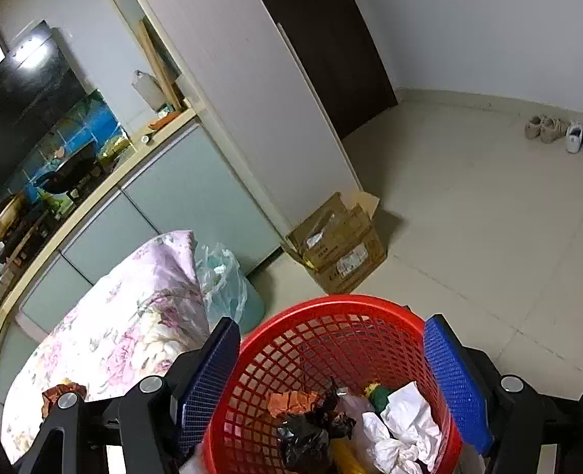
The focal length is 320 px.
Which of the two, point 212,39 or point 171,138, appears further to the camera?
point 171,138

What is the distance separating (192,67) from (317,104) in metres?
0.423

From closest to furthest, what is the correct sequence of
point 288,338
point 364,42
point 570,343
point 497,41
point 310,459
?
point 310,459
point 288,338
point 570,343
point 497,41
point 364,42

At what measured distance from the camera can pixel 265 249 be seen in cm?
142.3

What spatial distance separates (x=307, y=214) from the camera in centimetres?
112.3

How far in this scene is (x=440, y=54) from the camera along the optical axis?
1538 mm

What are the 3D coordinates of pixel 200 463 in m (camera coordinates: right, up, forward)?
(-0.078, -0.177, 0.195)

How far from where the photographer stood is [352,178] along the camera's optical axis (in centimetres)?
114.8

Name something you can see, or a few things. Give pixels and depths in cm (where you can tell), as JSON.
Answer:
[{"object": "orange wrapper", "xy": [292, 401], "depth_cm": 26.2}, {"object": "brown crumpled scrap", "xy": [59, 390]}, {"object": "open cardboard box", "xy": [340, 244], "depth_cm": 102.7}, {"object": "black bag", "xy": [309, 440], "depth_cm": 21.6}, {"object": "red mesh basket", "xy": [335, 303]}]

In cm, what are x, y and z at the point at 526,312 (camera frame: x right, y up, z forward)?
(66.9, -21.8, 70.6)

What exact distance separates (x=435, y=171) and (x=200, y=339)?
52.68 inches

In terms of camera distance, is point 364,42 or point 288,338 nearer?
point 288,338

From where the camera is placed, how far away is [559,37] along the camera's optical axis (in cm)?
81.9

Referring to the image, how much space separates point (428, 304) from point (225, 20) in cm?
106.2

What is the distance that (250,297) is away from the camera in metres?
1.184

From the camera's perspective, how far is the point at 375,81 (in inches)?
78.91

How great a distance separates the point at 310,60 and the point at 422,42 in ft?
2.360

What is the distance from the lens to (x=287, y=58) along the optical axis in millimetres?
864
